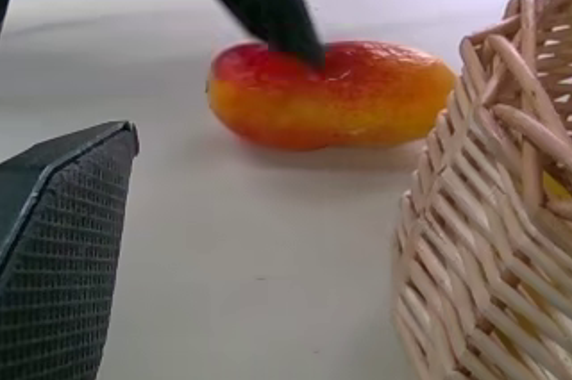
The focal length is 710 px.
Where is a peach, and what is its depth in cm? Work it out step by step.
Position in the image: (379, 95)
Opposite edges: (330, 45), (333, 145)
Size in the image = √((333 - 330)² + (145 - 45)²) = 100 px
Physical size ≈ 4.2 cm
Distance from the camera = focal length × physical size / size in the image = 710 × 4.2 / 100 = 29.8 cm
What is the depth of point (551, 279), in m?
0.157
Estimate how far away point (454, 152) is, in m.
0.193
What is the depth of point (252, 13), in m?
0.279
